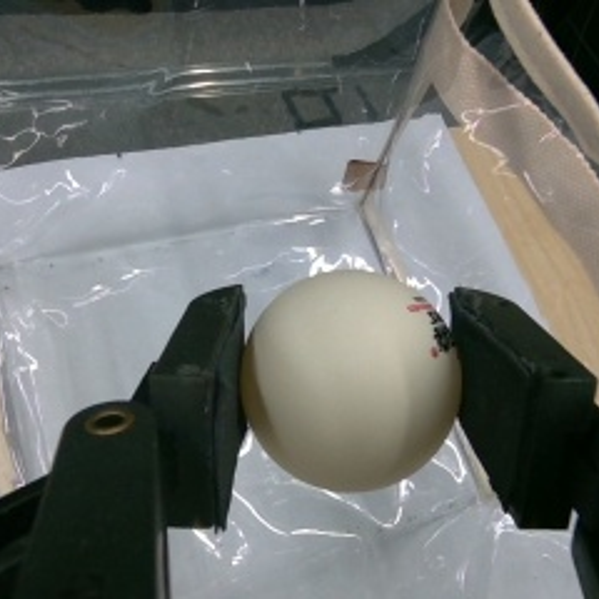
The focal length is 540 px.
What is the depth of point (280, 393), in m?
0.090
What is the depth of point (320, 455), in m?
0.089
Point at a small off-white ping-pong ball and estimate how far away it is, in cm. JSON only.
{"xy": [350, 363], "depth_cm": 8.9}
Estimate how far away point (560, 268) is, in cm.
40.5
